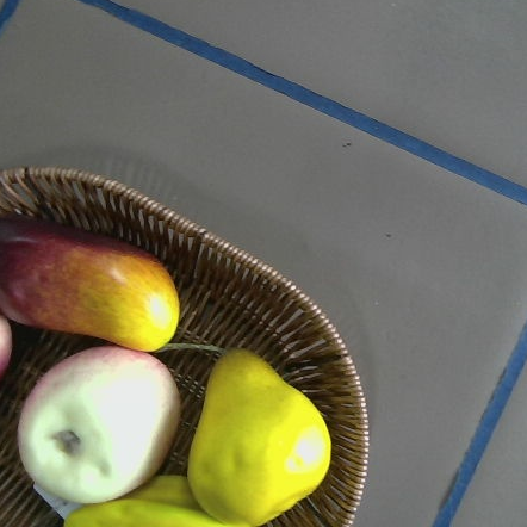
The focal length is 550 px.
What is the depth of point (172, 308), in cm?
31.1
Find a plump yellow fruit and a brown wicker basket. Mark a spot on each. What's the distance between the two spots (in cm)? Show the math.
Plump yellow fruit: at (260, 452), depth ≈ 27.8 cm
Brown wicker basket: at (239, 303), depth ≈ 33.7 cm
Gap across the image ≈ 7.2 cm
Depth gap = 33.7 − 27.8 = 5.9 cm
Distance = √(gap across the image² + depth gap²) = √(7.2² + 5.9²) = 9.3 cm
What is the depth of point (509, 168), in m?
0.36
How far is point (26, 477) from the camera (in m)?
0.33
